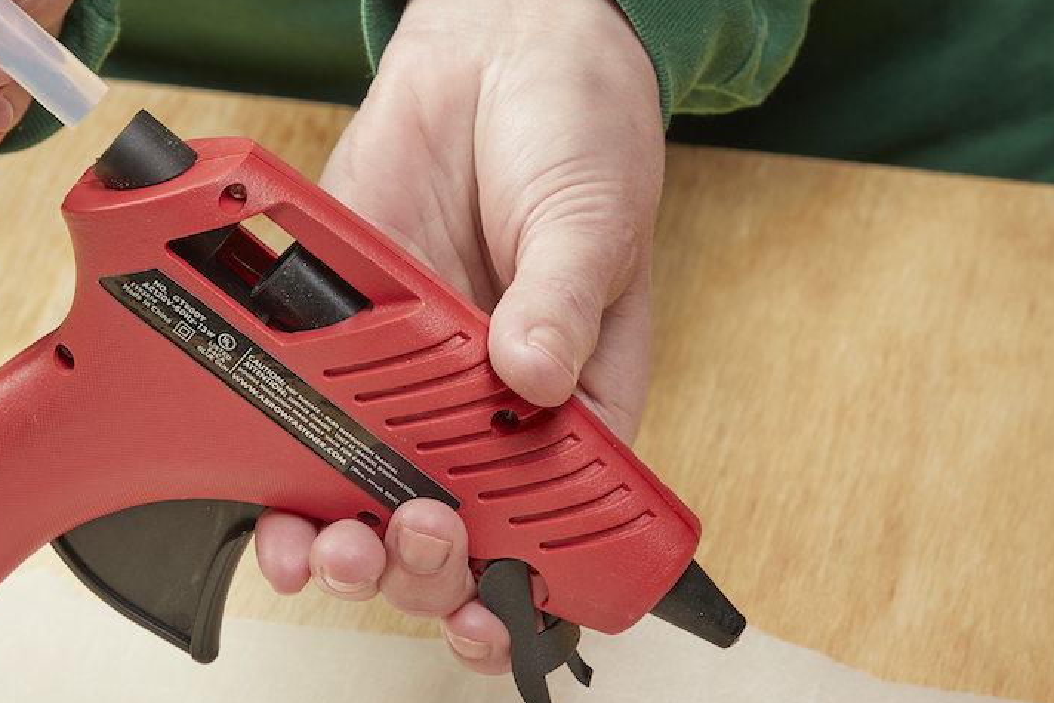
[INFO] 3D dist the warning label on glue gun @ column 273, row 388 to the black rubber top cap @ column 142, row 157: 2 in
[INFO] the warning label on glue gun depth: 15 in
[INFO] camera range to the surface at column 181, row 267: 15 in
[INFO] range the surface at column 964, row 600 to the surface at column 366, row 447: 7 in
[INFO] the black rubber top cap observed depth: 15 in
